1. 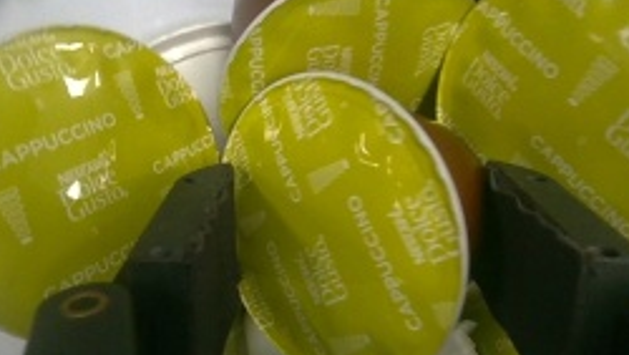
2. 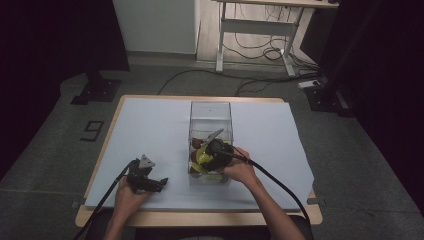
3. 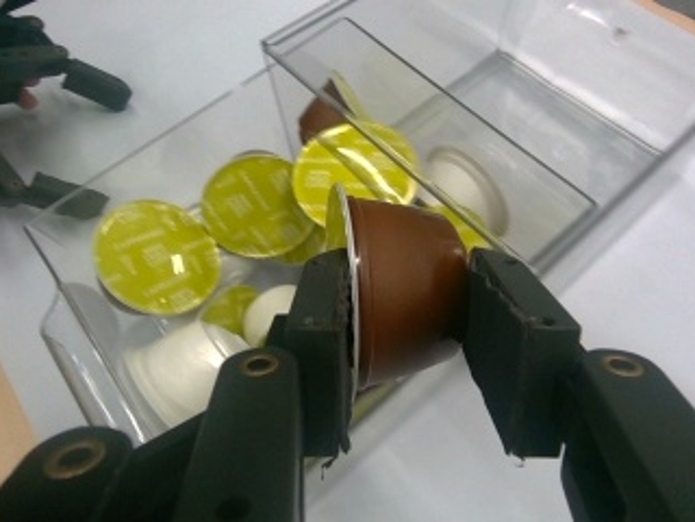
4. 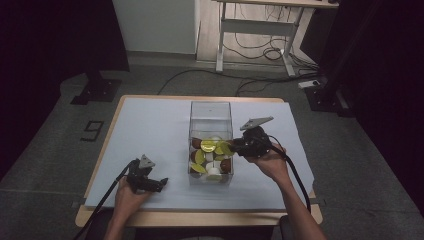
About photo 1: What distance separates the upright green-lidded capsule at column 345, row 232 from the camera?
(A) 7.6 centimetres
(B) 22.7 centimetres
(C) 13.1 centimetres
(A)
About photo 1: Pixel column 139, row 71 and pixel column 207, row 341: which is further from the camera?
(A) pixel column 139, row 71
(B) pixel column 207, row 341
(A)
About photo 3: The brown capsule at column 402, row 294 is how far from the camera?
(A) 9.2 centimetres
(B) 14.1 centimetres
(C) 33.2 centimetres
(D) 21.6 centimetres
(A)
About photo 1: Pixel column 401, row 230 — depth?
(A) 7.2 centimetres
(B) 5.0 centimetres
(A)
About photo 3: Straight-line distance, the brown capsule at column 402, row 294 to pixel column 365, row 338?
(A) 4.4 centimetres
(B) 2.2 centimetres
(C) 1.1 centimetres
(C)
